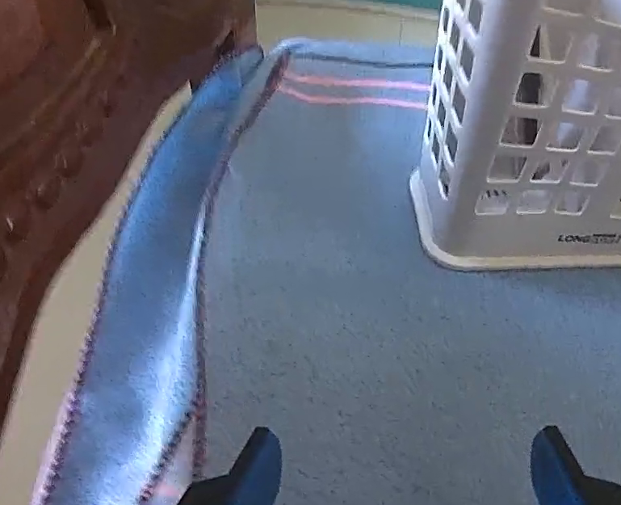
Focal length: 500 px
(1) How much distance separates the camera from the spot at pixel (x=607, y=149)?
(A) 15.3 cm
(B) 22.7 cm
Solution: (A)
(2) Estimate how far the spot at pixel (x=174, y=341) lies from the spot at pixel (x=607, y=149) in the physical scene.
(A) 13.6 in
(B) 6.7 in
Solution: (B)
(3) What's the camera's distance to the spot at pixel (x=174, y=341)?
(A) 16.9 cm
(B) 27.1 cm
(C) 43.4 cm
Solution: (A)
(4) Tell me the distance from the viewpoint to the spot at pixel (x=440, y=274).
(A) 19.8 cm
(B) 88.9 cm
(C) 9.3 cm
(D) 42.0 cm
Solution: (A)
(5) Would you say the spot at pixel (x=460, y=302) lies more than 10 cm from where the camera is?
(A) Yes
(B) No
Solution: (A)
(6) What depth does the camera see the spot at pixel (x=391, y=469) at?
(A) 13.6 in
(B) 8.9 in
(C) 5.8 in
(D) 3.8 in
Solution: (C)
